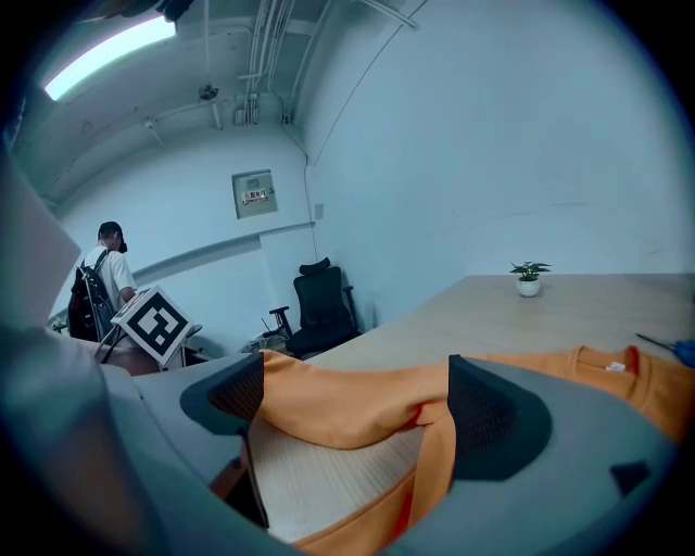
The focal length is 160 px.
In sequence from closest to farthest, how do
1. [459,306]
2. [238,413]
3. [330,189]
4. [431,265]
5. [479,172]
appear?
[238,413] < [459,306] < [479,172] < [431,265] < [330,189]

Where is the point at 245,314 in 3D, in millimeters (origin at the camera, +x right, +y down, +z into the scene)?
(-1149, 414, 1644)

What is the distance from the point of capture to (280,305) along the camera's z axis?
5.710 ft

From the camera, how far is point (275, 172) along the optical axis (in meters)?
1.648

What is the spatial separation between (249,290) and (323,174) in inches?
58.23

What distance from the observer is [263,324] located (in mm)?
1720

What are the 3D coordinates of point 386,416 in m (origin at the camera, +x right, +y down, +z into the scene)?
(0.041, 0.153, 0.146)

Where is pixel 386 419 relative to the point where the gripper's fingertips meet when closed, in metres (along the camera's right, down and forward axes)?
(0.047, 0.102, 0.037)

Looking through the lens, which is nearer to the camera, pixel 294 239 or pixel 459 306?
pixel 459 306

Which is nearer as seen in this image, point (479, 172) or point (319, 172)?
point (479, 172)

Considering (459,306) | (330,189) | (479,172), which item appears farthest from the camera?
(330,189)

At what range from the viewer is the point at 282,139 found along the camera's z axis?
64.81 inches

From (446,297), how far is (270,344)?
164.7 centimetres

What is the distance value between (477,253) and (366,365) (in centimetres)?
63.3

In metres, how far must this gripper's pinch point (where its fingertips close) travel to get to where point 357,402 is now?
0.131

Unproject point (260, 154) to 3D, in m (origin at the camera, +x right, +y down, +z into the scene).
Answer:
(-1.060, -1.468, 1.556)

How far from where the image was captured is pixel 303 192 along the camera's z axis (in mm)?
1789

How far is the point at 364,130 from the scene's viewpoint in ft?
2.864

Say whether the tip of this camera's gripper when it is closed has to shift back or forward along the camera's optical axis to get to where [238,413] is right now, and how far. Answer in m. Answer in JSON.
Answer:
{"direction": "back", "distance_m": 0.041}

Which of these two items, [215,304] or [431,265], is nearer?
[431,265]

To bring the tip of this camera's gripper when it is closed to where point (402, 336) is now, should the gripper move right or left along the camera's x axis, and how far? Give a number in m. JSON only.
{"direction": "right", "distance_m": 0.126}

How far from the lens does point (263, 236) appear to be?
1654 millimetres

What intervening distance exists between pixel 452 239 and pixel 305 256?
5.019 feet

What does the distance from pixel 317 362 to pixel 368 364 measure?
0.368 ft

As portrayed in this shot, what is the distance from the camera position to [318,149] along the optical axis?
145.9 cm

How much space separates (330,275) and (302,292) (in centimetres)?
33.6

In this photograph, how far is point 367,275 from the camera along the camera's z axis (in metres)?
1.356
